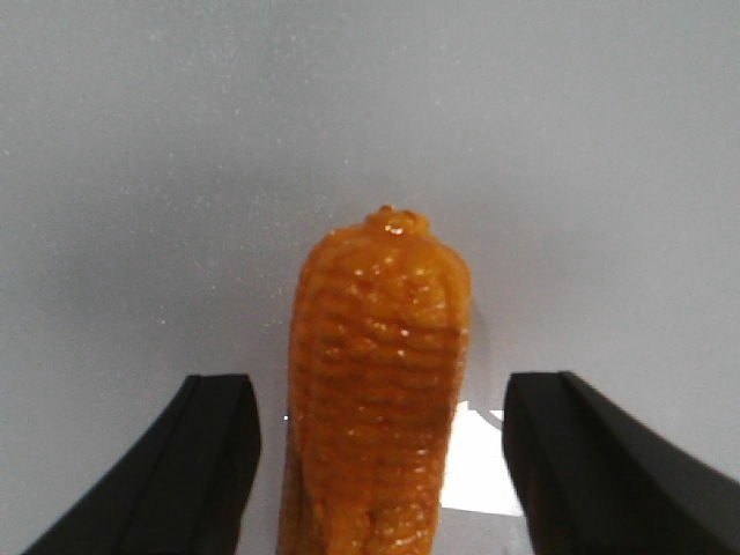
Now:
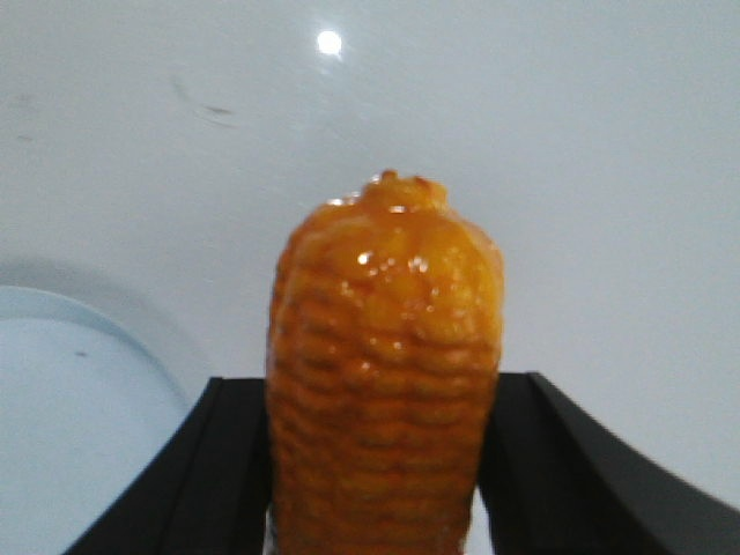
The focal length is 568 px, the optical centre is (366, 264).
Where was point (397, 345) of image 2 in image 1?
moved
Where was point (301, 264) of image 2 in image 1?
moved
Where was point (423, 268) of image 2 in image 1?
moved
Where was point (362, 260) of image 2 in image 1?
moved
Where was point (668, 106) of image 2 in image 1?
out of view
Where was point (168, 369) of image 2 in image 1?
out of view
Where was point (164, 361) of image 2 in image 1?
out of view
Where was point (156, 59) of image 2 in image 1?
out of view
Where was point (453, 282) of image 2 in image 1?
moved
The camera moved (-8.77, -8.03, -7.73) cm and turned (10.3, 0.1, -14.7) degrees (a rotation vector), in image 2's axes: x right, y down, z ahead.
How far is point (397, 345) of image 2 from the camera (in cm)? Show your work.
Same point in image 1: it moved, so can't triangulate
Depth by eye ≈ 8.6 cm
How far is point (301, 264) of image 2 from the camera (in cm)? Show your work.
Same point in image 1: it moved, so can't triangulate
Depth by eye ≈ 9.1 cm
